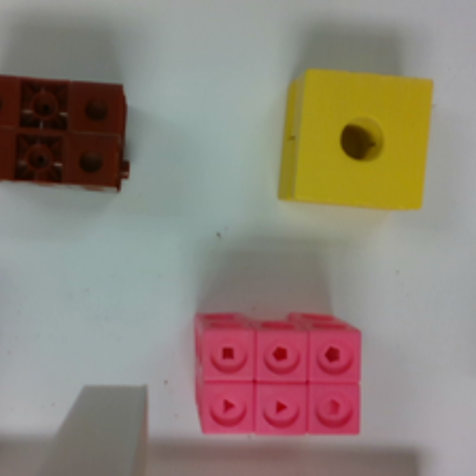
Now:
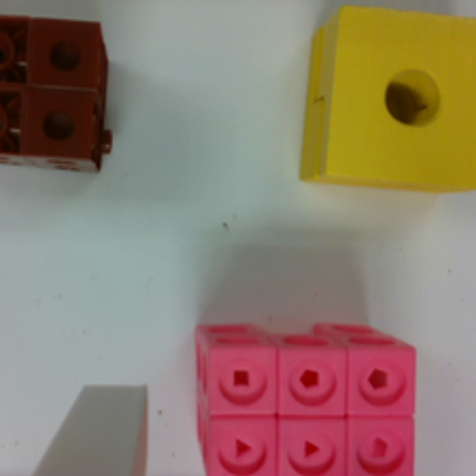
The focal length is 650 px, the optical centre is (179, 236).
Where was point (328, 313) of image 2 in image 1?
[299, 304]
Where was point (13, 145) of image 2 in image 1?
[56, 176]
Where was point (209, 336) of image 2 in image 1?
[204, 322]
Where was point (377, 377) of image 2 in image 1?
[331, 353]
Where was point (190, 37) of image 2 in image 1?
[191, 86]
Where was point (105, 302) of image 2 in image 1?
[123, 295]
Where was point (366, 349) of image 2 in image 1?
[323, 332]
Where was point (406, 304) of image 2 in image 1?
[362, 298]
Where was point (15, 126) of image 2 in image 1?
[58, 161]
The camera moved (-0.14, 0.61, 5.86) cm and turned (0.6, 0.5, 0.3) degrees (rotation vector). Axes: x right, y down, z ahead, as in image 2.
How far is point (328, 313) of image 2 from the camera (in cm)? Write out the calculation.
Same point in image 1: (299, 304)
Lens distortion: small
With the camera's turn undone = (299, 304) rotated by (-0.6, -0.5, -0.3) degrees = (294, 310)
Disparity in x = 294 - 328 = -34 px
Pixels from centre = 294 - 179 = 115 px
Depth = (focal length * move right - pixels from centre * move ahead) / disparity = (650 * (-0.14) - 115 * 5.86) / (-34) = (-91 - 673.9) / (-34) = -764.9 / (-34) = 22.5 cm
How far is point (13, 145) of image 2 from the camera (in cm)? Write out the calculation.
Same point in image 1: (56, 176)
Lens distortion: small
With the camera's turn undone = (56, 176) rotated by (-0.6, -0.5, -0.3) degrees = (50, 183)
Disparity in y = 183 - 145 = 38 px
Pixels from centre = 183 - 236 = -53 px
Depth = (focal length * move down - pixels from centre * move ahead) / disparity = (650 * 0.61 - (-53) * 5.86) / 38 = (396.5 - (-310.58)) / 38 = 707.08 / 38 = 18.6 cm
